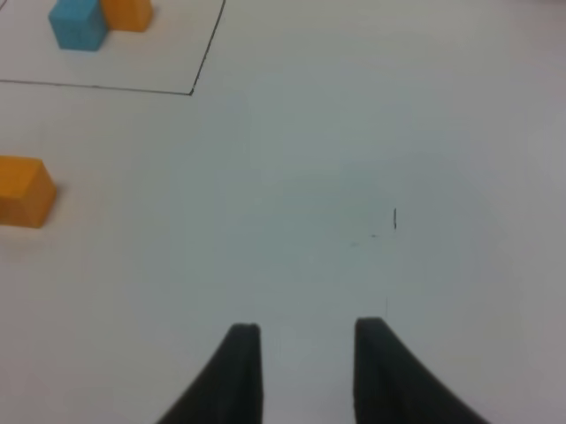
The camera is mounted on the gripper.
Prompt: Determine how far the end effector tips are from the loose orange cube.
Response: 14.0 inches

